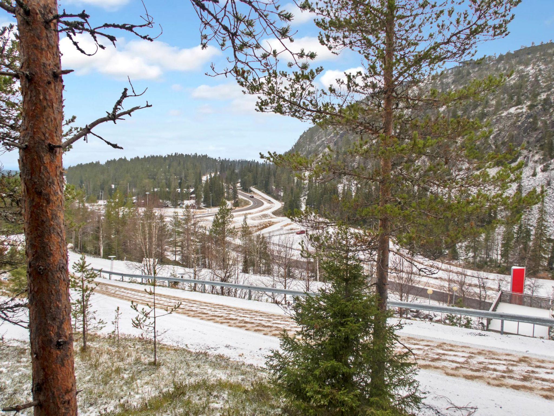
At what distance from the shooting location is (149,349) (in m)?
8.59

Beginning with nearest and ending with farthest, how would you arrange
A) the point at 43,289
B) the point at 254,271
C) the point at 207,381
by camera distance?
the point at 43,289 < the point at 207,381 < the point at 254,271

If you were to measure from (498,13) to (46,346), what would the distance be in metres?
7.83

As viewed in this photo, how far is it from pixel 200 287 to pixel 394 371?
918 inches

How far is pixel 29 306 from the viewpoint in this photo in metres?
2.19

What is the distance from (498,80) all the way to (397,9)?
229 centimetres

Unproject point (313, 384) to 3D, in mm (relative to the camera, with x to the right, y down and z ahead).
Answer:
(485, 2322, 3848)

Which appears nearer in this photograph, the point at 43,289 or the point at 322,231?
the point at 43,289

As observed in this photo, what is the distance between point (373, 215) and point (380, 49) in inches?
123

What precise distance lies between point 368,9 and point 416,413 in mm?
7863

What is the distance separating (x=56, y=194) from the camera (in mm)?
2334

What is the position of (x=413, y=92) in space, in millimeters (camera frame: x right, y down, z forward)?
(2949, -2488, 6316)

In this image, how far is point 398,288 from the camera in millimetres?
29516

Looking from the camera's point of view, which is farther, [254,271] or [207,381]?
[254,271]

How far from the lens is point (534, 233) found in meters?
53.4

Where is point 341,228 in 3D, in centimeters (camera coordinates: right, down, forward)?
(131, 42, 594)

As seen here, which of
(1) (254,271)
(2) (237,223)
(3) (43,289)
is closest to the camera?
(3) (43,289)

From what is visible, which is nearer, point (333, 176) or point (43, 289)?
point (43, 289)

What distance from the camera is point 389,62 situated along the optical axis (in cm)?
551

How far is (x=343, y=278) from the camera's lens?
14.7ft

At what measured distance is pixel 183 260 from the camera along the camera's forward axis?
39125 millimetres

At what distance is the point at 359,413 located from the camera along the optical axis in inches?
146

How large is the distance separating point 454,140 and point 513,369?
19.9ft
